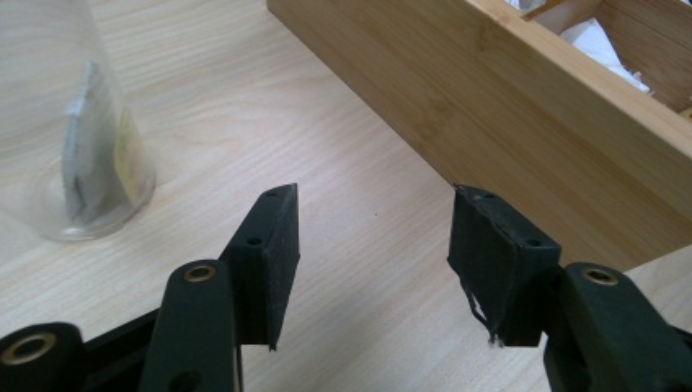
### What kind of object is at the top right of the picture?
It is a wooden box or drawer with an open top.

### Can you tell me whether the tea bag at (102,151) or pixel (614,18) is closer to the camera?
The tea bag at (102,151).

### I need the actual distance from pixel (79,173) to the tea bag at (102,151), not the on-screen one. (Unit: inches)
0.4 inches.

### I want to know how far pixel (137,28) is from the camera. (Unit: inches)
8.0 inches.

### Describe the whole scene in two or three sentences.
A black two-fingered gripper is open above a pale wood-grain surface. A clear container with a flat, pale item inside stands on the left, and an open wooden box with something white in it is on the right.

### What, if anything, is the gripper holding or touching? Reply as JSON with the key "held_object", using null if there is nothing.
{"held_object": null}

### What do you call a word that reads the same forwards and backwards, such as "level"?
A palindrome

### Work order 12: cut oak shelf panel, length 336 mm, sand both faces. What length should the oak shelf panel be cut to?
The oak shelf panel should be cut to 336 mm.

